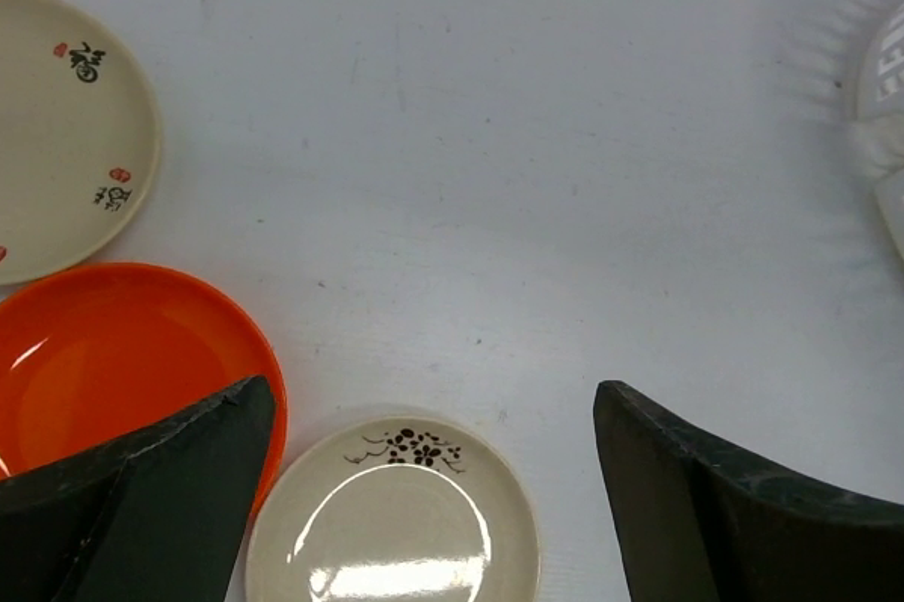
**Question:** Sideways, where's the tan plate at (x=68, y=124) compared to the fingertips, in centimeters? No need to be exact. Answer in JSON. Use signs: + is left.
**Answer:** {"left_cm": 19}

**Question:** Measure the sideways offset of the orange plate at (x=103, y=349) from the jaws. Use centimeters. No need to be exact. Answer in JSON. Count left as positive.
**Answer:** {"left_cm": 16}

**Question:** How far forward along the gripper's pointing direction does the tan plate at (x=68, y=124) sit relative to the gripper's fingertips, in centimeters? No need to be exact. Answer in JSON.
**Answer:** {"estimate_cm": 18}

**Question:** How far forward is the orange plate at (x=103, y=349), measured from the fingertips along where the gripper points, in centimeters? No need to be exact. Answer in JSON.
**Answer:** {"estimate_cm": 9}

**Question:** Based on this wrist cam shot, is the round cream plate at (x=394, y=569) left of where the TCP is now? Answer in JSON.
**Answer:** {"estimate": true}

